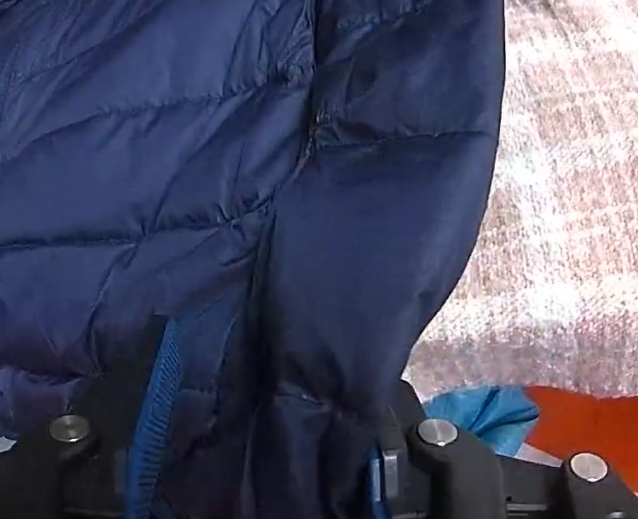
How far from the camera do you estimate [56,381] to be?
0.19m

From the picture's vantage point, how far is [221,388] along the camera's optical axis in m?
0.13

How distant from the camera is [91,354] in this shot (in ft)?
0.57

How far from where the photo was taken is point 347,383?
0.10 metres

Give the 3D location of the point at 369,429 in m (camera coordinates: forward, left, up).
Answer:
(0.095, -0.010, -0.032)

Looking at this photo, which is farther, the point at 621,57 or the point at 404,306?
the point at 621,57

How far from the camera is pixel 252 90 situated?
0.18 m

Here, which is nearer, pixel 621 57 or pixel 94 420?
pixel 94 420

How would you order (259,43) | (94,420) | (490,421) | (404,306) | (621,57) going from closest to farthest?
(94,420) → (404,306) → (621,57) → (259,43) → (490,421)

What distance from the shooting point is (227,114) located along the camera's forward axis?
181 millimetres

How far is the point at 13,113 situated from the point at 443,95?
23.5cm

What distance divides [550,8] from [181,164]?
14.1cm

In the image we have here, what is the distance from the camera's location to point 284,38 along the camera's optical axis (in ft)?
0.60

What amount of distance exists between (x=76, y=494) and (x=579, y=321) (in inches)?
4.58

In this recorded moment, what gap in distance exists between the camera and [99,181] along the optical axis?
0.19 meters

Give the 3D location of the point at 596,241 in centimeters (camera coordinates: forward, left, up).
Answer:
(12.3, -7.2, 0.2)

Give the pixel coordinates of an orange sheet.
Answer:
(637,437)

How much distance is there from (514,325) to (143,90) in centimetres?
16.4
